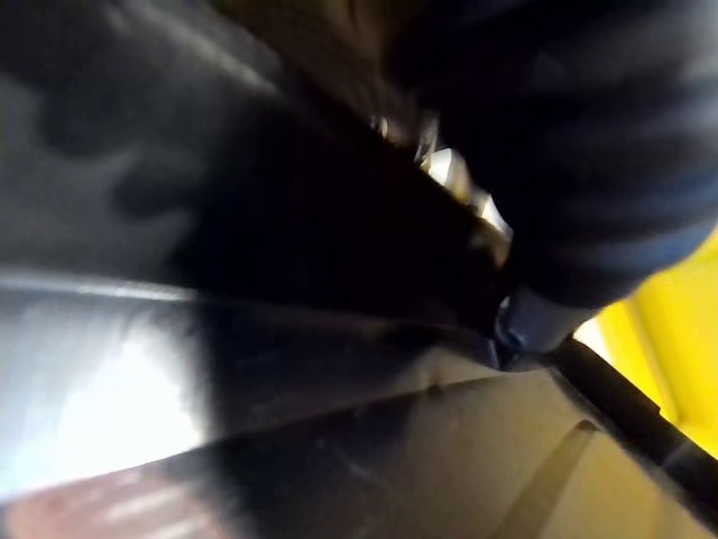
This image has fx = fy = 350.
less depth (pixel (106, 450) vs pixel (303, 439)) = pixel (106, 450)
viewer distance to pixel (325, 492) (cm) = 7.0
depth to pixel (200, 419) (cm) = 6.6
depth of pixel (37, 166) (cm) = 6.4
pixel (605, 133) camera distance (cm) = 5.6
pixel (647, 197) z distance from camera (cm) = 6.3
